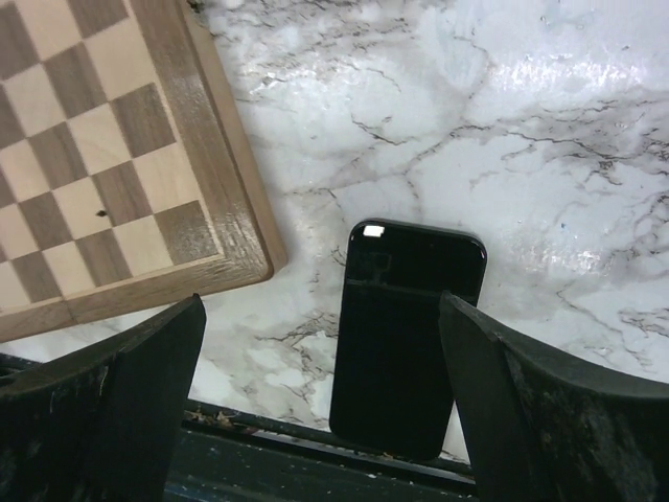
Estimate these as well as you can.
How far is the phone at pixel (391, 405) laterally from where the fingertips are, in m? Maybe 0.039 meters right.
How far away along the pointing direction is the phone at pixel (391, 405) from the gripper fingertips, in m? The phone at pixel (391, 405): 0.007 meters.
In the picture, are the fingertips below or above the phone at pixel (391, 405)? In the picture, the fingertips are above the phone at pixel (391, 405).
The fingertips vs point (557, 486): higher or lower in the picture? The fingertips are higher in the picture.
